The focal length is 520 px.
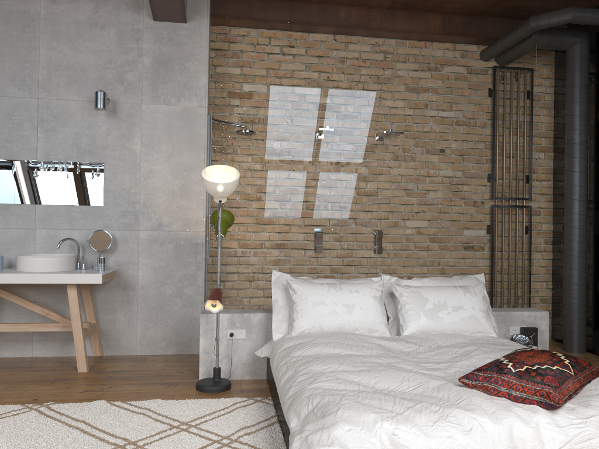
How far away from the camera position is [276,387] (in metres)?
2.98

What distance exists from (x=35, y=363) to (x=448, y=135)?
391cm

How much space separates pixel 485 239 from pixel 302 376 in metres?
2.41

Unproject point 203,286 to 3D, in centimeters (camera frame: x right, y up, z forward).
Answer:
(-75, -48, 406)

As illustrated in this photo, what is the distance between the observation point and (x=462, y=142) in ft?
14.4

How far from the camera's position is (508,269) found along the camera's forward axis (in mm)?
4440

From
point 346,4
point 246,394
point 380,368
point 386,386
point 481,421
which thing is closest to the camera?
point 481,421

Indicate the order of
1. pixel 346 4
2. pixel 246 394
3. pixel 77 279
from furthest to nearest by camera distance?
pixel 346 4 > pixel 77 279 > pixel 246 394

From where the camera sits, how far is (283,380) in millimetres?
2904

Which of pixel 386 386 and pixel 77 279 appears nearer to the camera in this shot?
pixel 386 386

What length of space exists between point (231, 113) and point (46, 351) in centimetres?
260

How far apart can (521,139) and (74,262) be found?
3916 mm

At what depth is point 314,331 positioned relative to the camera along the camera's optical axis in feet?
11.6

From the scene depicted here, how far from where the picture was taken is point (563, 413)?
2154mm

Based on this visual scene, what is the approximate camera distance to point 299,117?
419cm

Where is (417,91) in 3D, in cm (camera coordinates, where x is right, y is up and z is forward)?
(98, 111, 433)

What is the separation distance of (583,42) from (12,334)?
5.85 meters

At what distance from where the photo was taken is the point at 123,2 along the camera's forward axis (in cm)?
460

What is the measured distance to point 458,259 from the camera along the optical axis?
172 inches

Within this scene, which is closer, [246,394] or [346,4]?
[246,394]

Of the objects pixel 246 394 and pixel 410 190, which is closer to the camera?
pixel 246 394

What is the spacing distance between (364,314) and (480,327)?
86 cm

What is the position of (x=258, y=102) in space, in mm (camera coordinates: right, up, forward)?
(-329, 973, 4137)
